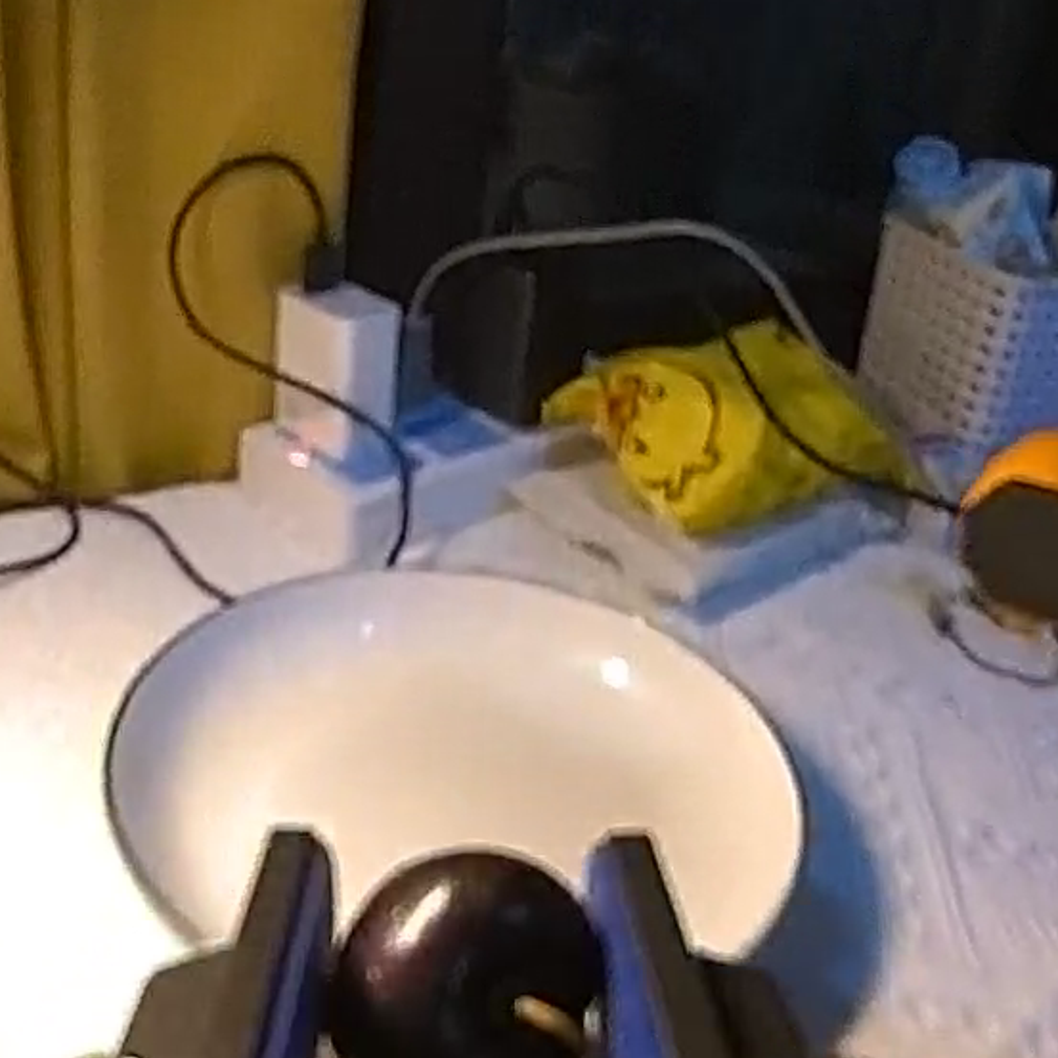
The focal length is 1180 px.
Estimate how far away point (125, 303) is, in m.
0.41
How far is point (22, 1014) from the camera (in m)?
0.24
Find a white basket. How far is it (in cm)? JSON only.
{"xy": [988, 328], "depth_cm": 46.8}
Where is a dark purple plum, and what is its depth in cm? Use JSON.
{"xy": [465, 988], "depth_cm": 10.2}
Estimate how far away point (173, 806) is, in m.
0.28
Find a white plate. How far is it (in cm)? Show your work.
Location: (385, 720)
Edges: (104, 750), (792, 762)
Span in pixels = √((792 − 104)² + (762 − 750)²) = 688 px
Physical span ≈ 17.9 cm
Depth = focal length × physical span ÷ span in pixels = 1180 × 17.9 ÷ 688 = 30.7 cm
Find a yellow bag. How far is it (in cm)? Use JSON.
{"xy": [710, 433], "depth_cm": 41.5}
